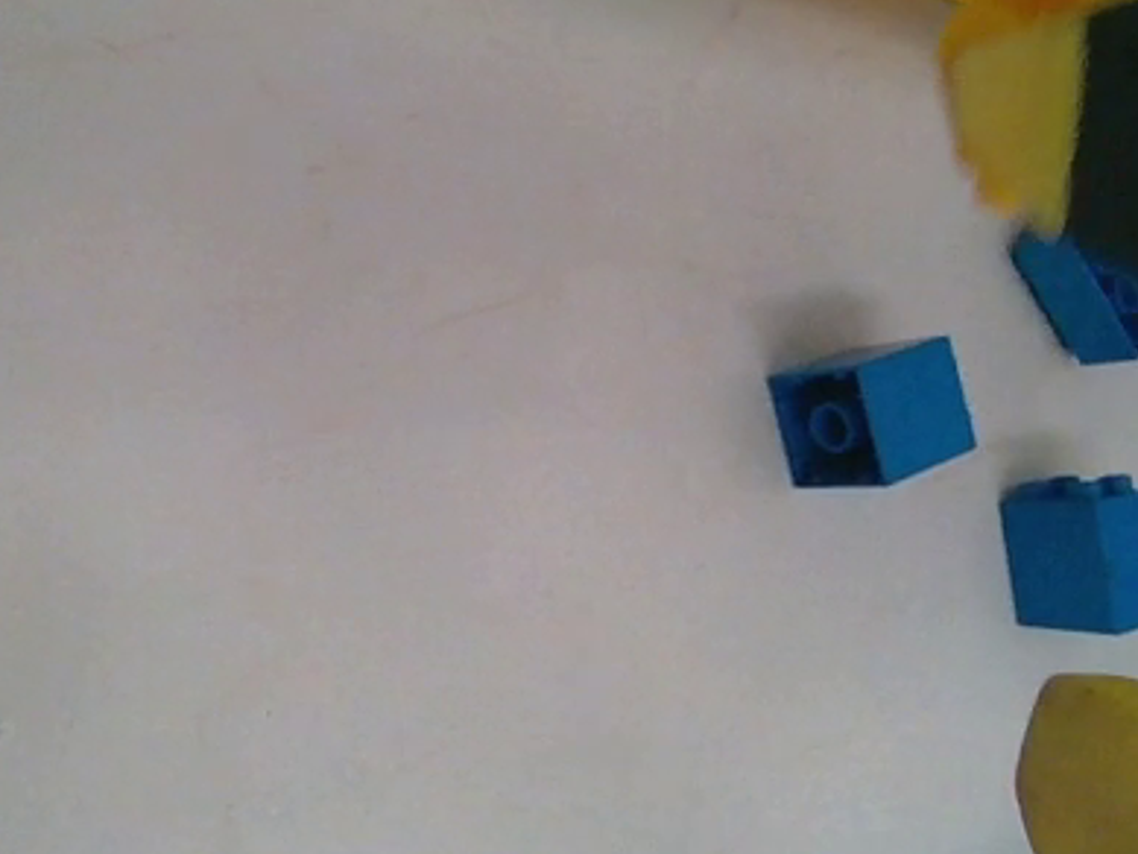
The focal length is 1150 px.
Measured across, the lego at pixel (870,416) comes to 0.05 meters.
